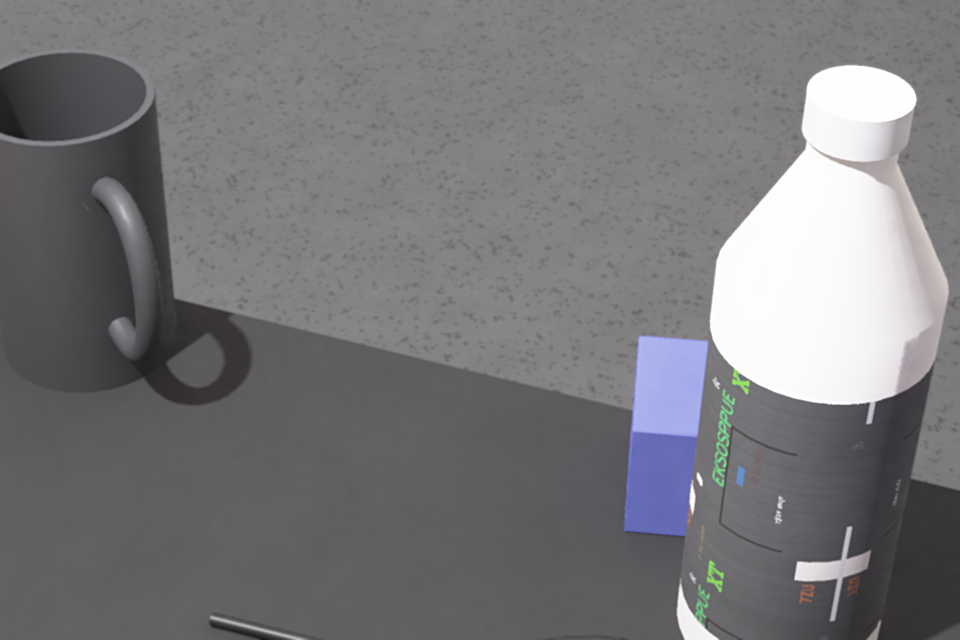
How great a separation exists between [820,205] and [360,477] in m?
0.24

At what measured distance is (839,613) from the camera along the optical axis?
635 millimetres

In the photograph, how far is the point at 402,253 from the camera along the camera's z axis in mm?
2083

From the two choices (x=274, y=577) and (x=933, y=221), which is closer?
(x=274, y=577)

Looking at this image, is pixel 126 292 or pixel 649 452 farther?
pixel 126 292

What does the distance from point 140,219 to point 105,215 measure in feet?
0.09

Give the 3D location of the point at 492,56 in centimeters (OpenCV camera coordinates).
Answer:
(1.5, -32.4, 241.5)

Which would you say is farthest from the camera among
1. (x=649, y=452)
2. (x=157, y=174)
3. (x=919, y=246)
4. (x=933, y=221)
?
(x=933, y=221)

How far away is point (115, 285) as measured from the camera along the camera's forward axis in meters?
0.75

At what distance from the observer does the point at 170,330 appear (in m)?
0.79

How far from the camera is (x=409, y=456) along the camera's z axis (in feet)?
2.44

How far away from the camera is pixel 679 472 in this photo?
2.278ft

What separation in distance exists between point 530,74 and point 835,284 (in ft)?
6.05

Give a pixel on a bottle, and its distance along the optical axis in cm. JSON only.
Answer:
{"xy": [815, 383], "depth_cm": 57.4}

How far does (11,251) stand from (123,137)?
2.59 inches

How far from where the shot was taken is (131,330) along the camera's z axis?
2.468 ft

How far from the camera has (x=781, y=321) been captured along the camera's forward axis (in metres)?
0.57

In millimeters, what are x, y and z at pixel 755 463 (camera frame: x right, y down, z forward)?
(84, 44, 602)
